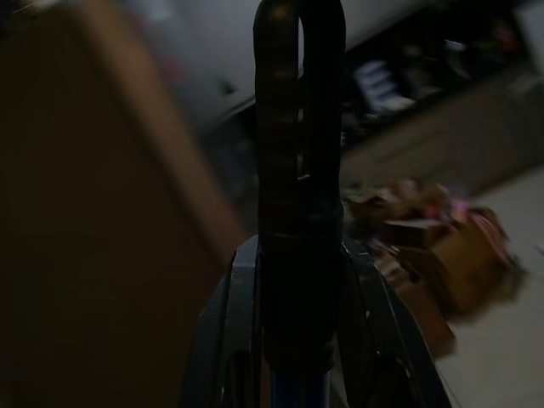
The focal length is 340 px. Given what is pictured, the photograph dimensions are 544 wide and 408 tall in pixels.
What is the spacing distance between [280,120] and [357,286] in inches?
1.62

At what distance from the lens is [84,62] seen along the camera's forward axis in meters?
0.452

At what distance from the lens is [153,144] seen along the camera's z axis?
46.3 cm

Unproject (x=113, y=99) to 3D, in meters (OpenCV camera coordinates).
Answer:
(-0.216, -0.142, 0.456)

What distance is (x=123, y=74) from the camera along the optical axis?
0.454 m

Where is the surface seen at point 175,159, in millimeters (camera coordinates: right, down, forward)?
(-134, -62, 467)

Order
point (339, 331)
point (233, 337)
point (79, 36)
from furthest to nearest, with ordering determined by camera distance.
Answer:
1. point (79, 36)
2. point (339, 331)
3. point (233, 337)

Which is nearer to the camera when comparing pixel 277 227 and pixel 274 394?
pixel 277 227

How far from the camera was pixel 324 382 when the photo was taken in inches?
3.97

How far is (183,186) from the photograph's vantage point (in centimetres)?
47.1

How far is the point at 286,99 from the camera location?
0.074 m

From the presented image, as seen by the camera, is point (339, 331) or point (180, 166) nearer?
point (339, 331)

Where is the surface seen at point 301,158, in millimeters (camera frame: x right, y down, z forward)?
(6, -10, 76)

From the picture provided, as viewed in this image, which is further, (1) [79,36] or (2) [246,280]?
(1) [79,36]

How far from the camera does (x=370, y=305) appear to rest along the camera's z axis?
71 millimetres

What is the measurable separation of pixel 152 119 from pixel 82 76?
10.9 cm

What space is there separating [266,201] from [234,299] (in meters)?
0.024

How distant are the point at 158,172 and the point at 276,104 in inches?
16.79

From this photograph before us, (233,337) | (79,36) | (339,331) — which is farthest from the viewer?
(79,36)

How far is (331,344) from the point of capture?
0.095 meters

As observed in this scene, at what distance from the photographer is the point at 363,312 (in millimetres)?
72

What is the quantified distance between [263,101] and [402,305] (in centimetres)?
5.4

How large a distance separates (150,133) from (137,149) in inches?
1.16
